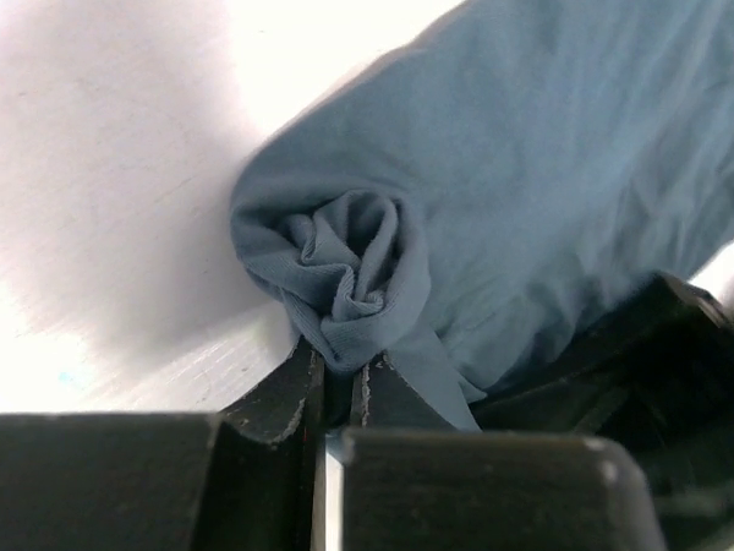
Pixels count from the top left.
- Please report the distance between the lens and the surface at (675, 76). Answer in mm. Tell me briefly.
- About 210 millimeters from the camera.
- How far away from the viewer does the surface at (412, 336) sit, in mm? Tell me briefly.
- Approximately 178 millimeters.
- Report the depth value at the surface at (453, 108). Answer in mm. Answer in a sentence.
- The depth is 159 millimeters.
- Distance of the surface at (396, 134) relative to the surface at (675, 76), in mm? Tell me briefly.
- About 147 millimeters.
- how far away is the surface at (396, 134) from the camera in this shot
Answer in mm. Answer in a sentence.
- The camera is 152 millimeters from the surface at (396, 134).
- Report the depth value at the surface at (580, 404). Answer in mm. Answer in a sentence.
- The depth is 212 millimeters.
